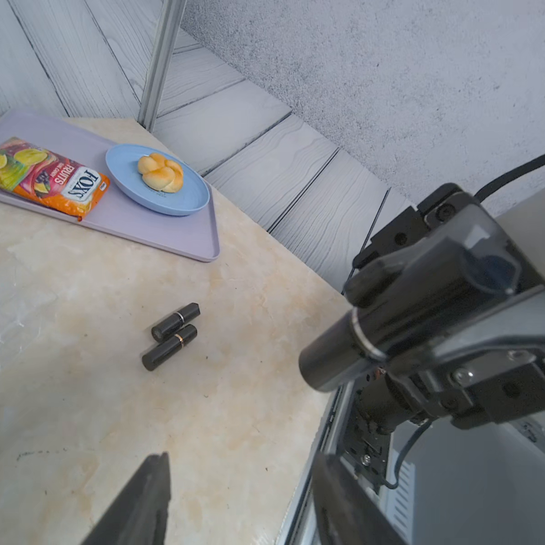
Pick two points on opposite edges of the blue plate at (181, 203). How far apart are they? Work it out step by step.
Real size ≈ 19.2 cm
Edges: (106, 155), (205, 205)
Size in pixels = sqrt((205 - 106)^2 + (205 - 155)^2) = 111 px
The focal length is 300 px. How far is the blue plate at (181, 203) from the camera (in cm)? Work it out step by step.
Depth = focal length * real size / size in pixels = 300 * 19.2 / 111 = 51.9 cm
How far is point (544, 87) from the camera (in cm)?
50.4
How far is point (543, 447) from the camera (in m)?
0.635
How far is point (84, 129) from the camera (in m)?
0.576
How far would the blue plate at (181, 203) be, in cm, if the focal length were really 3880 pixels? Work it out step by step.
Depth = focal length * real size / size in pixels = 3880 * 19.2 / 111 = 671.1 cm
